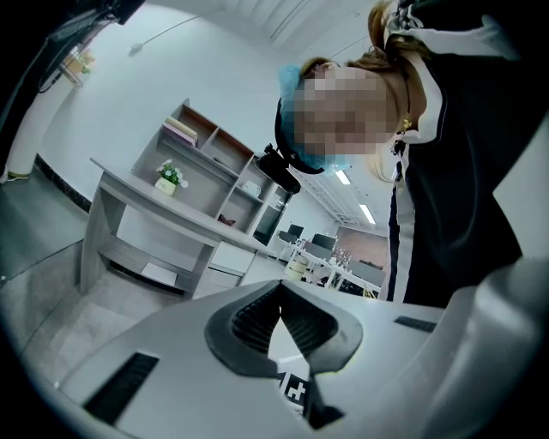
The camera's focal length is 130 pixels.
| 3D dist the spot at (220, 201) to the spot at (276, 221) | 3.62 m. |
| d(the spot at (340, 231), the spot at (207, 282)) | 6.00 m. |
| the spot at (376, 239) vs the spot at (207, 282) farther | The spot at (376, 239). |
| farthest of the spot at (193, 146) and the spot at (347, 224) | The spot at (347, 224). |
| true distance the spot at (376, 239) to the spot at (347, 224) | 1.42 m. |
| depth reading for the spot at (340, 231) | 5.62 m. |
